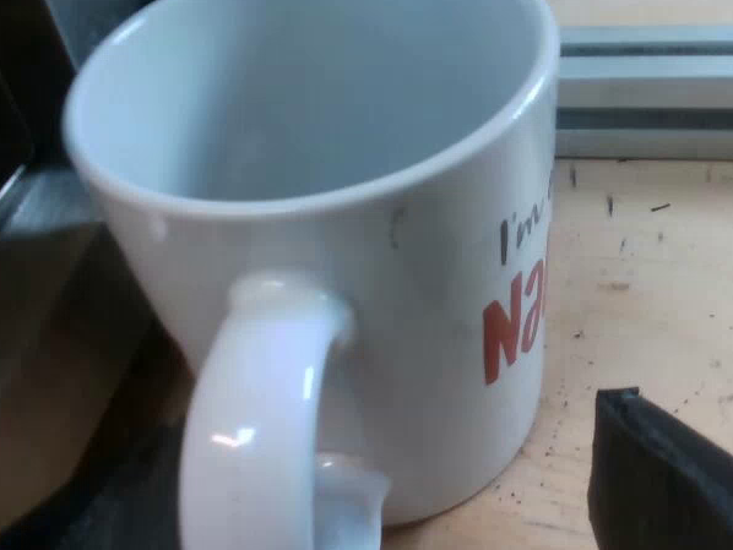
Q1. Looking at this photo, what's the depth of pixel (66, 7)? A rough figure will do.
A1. About 16 centimeters from the camera.

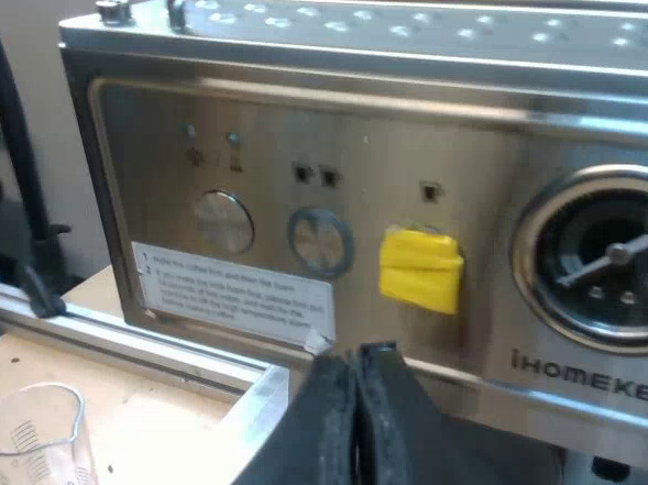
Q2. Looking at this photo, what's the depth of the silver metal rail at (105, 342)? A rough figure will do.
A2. About 57 centimeters from the camera.

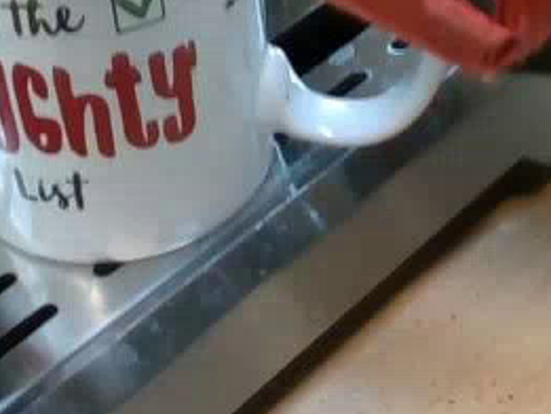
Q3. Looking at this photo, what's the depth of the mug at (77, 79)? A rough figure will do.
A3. About 27 centimeters from the camera.

